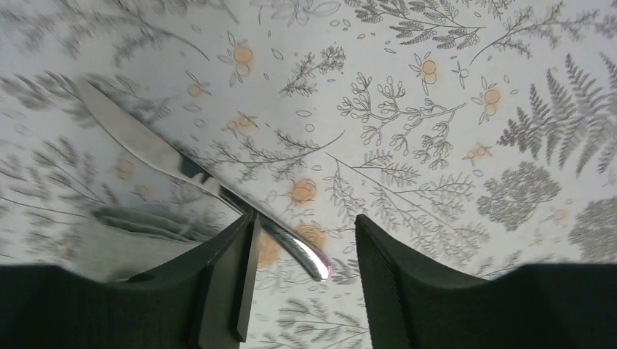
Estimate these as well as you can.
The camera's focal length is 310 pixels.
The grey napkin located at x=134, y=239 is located 12 cm from the end effector's fingertips.
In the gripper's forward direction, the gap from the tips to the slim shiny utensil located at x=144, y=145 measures 8 cm.
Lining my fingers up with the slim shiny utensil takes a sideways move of 11 cm to the left.
